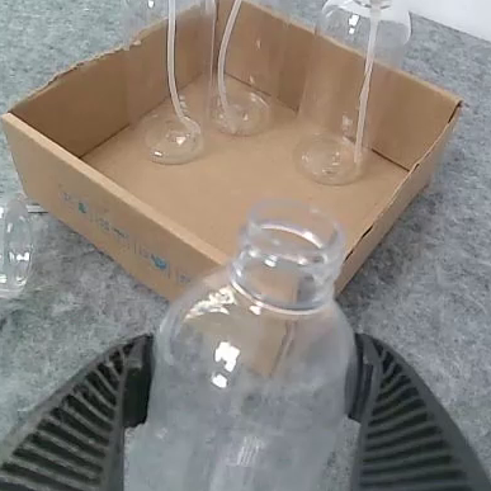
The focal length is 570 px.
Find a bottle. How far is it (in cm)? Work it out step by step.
Pixel: (232, 448)
Endpoints: (155, 356), (344, 400)
Size in pixels = sqrt((344 - 155)^2 + (400 - 356)^2) = 194 px
Physical size: about 4.2 cm
Depth = focal length * physical size / size in pixels = 570 * 4.2 / 194 = 12.3 cm
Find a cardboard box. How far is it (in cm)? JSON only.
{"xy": [168, 221], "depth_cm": 21.8}
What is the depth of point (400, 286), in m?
0.28
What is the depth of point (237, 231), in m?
0.29
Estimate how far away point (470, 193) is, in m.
0.32
